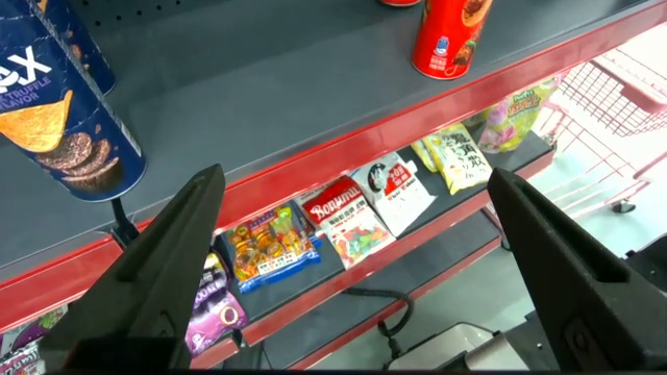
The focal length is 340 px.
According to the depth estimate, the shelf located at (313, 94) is 14 inches from the camera.
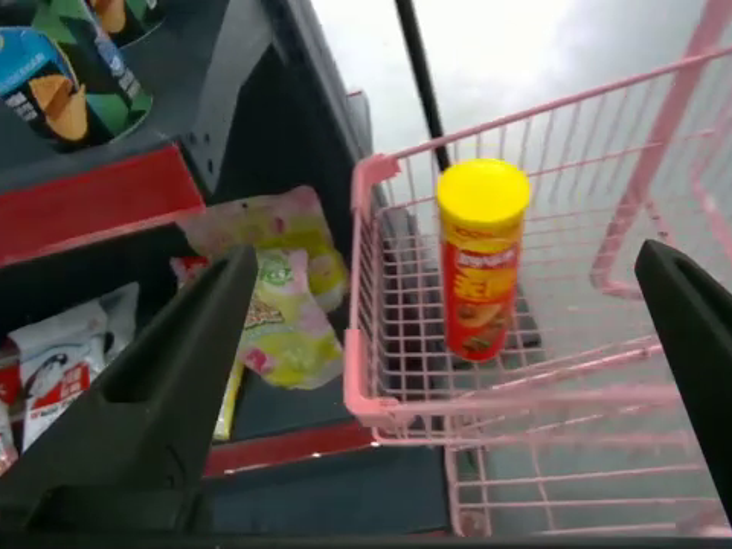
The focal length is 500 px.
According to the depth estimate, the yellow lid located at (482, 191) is 14 inches from the camera.
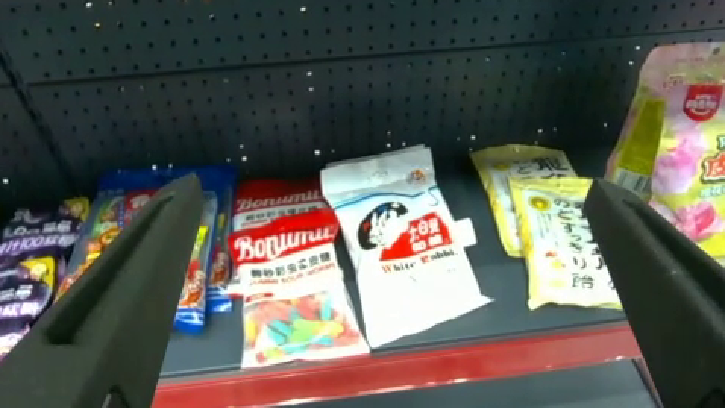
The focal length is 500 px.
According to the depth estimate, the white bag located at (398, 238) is 22 inches from the camera.
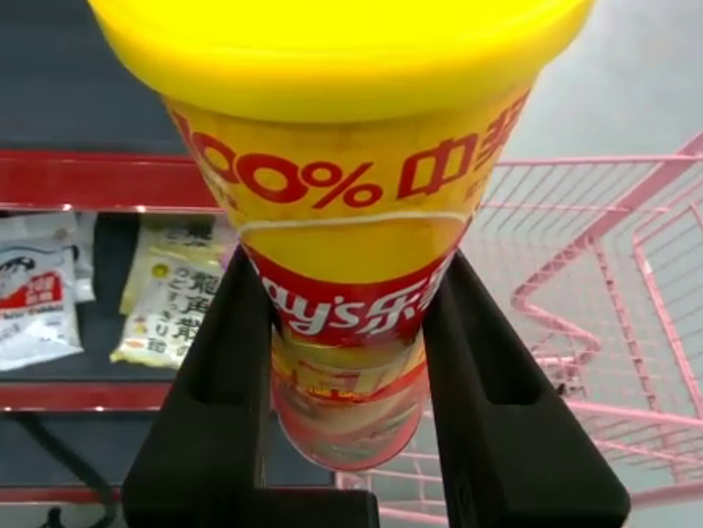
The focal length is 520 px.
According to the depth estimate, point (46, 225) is 28 inches from the camera.
